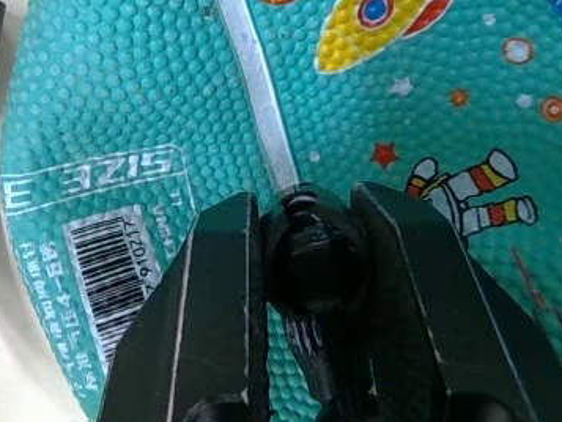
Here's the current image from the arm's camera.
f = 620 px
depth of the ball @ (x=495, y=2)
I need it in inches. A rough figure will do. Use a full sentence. From where the picture was taken, the ball @ (x=495, y=2) is about 4 inches away.
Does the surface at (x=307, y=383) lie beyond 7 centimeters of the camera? Yes.
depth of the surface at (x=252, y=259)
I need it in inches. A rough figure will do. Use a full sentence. The depth of the surface at (x=252, y=259) is 3 inches.
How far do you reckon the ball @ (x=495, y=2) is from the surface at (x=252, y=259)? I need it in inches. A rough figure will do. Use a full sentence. The straight-line distance between the ball @ (x=495, y=2) and the surface at (x=252, y=259) is 2 inches.
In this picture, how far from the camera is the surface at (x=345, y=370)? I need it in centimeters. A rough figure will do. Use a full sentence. From where the picture was taken, the surface at (x=345, y=370) is about 9 centimeters away.
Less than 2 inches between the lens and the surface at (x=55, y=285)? No.
